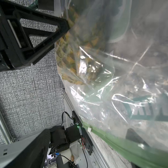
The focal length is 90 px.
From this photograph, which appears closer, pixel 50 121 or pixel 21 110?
pixel 21 110

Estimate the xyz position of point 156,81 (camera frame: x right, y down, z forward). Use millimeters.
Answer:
(97, -4, 122)

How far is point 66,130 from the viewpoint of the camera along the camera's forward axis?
1.442 feet

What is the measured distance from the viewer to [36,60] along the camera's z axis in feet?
0.435

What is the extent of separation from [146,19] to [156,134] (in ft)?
0.495

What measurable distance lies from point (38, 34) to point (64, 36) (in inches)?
2.11

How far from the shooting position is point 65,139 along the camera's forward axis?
15.97 inches

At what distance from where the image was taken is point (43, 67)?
584 mm

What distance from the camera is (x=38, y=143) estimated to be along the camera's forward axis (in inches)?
3.06

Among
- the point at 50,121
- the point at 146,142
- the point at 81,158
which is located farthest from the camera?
the point at 50,121

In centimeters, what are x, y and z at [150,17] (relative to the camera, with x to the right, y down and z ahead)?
(8.4, -7.9, 11.3)

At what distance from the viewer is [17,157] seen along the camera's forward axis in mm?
65

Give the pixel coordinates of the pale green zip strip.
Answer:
(117, 143)

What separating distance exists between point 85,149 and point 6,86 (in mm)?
526

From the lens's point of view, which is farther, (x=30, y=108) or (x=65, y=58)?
(x=30, y=108)

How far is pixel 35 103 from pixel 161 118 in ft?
2.268

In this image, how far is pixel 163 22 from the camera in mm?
102

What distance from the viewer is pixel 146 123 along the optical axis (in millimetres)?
147
